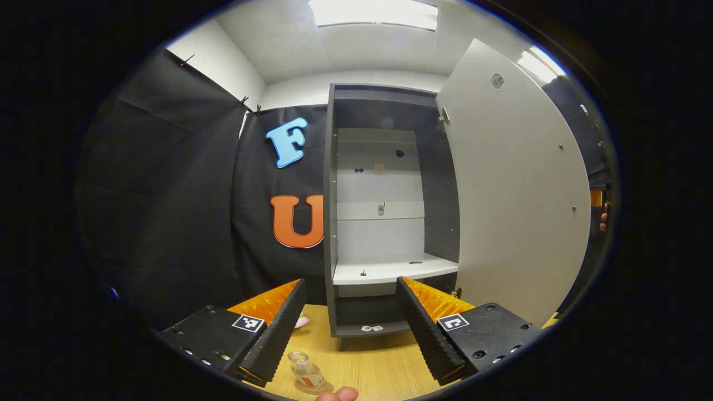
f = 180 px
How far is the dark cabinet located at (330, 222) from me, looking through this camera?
386 millimetres

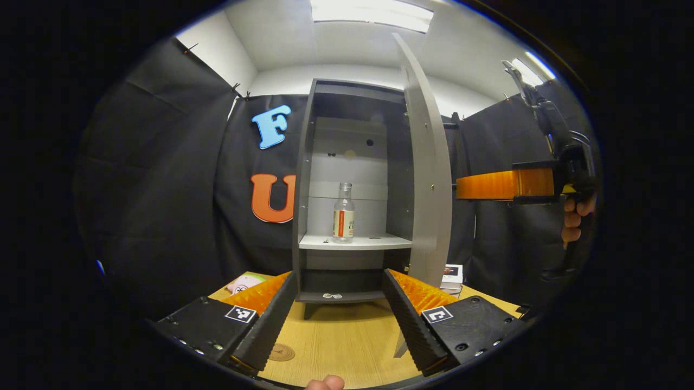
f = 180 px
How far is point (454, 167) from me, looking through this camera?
1038 millimetres

